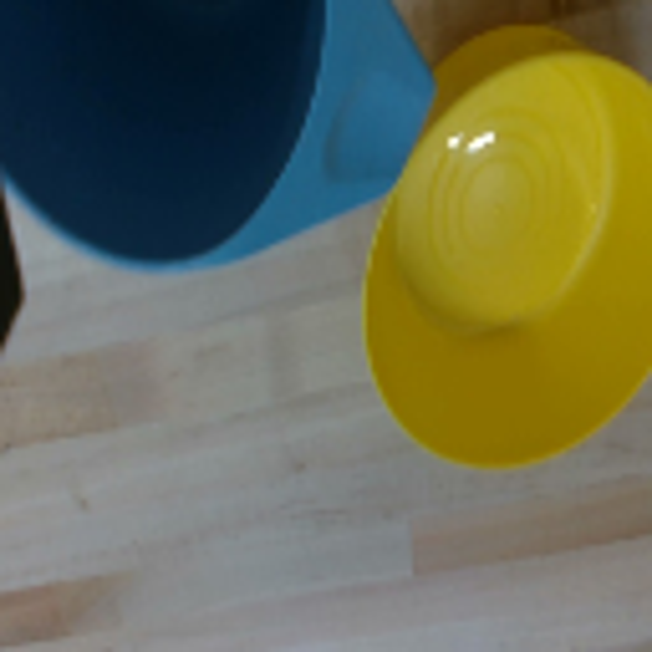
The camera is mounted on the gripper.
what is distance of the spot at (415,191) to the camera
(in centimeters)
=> 24.0 centimetres
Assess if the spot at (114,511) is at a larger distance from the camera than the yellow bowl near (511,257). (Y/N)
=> Y
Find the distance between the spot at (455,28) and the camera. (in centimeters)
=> 21.6 centimetres
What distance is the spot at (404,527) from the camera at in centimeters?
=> 32.8 centimetres
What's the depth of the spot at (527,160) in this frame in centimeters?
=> 23.7 centimetres
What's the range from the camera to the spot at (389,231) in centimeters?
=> 24.0 centimetres
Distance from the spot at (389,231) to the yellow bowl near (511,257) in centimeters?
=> 5.3 centimetres
